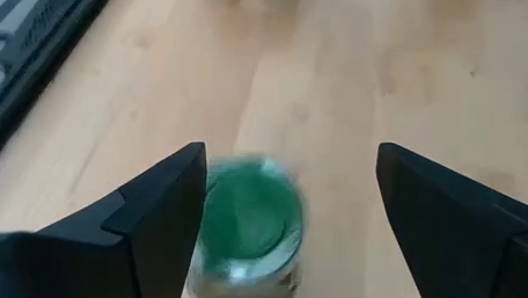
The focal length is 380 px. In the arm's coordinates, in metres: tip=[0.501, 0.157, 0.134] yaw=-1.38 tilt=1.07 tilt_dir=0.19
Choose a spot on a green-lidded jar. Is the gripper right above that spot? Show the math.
Green-lidded jar: at (247, 233)
Where the gripper would land: (289, 200)
Gap right in the picture ~ -0.013 m
Gap up in the picture ~ -0.011 m
Picture right, in the arm's axes = (cos(yaw), sin(yaw)) = (cos(-1.38), sin(-1.38)) = (0.190, -0.982)
Picture up, in the arm's axes = (-sin(yaw), cos(yaw)) = (0.982, 0.190)
Move = gap right * picture right + gap up * picture up = -0.013 * (0.190, -0.982) + (-0.011) * (0.982, 0.190) = (-0.013, 0.011) m
Target = tip + move = (0.501, 0.157) + (-0.013, 0.011) = (0.488, 0.168) m
Distance to move = sqrt((-0.013)**2 + 0.011**2) = 0.017 m
Lined up (within 0.02 m)? 0.017 < 0.02, so yes
